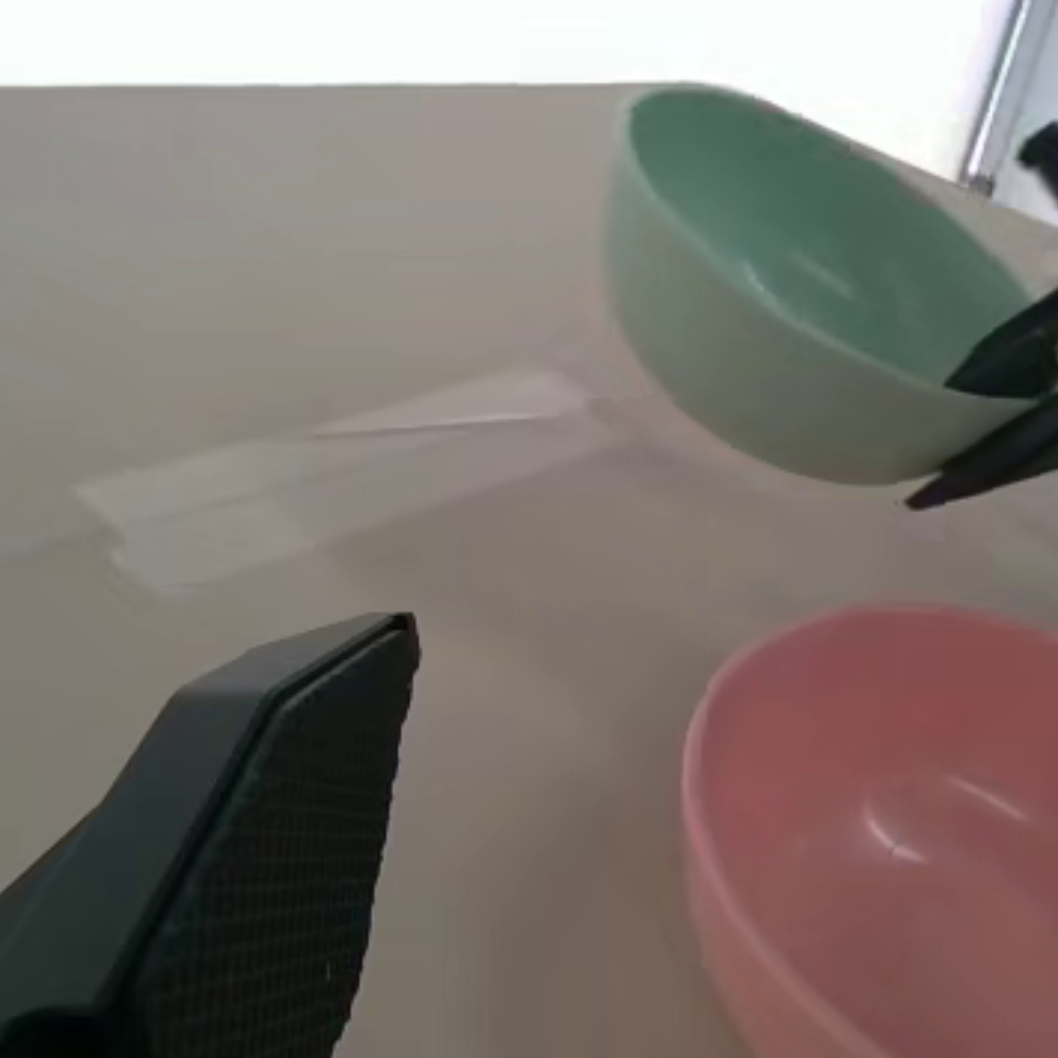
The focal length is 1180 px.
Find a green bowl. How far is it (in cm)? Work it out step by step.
Position in the image: (815, 364)
Edge pixels: (616, 163), (980, 436)
Apparent size = √((980 − 616)² + (436 − 163)²) = 455 px
True size ≈ 10.8 cm
Distance from the camera = focal length × true size ÷ apparent size = 1180 × 10.8 ÷ 455 = 28.0 cm
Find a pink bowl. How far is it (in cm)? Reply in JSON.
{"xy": [994, 928], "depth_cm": 25.2}
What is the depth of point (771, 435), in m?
0.286
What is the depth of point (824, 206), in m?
0.365
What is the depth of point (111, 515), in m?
0.320
